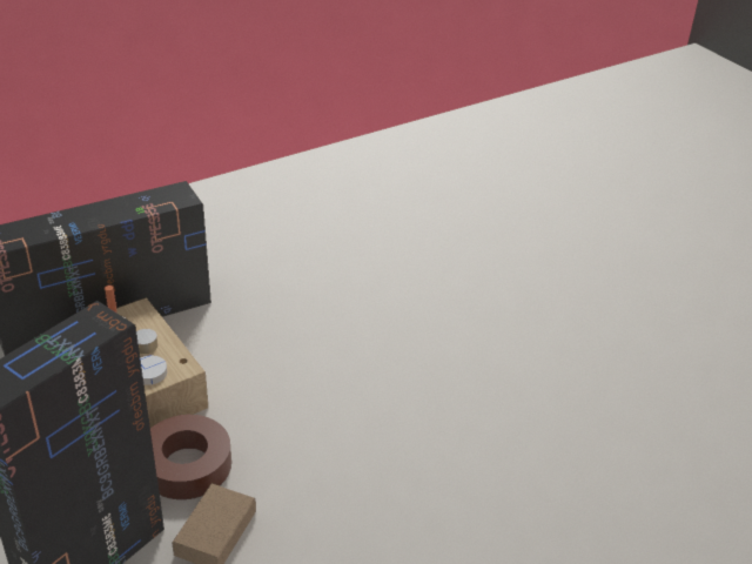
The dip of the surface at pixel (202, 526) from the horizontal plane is 0°.
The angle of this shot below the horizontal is 38°.
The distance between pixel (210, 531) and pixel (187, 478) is 0.046 m.
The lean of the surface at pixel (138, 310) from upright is 90°.
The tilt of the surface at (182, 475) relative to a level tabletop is 2°.
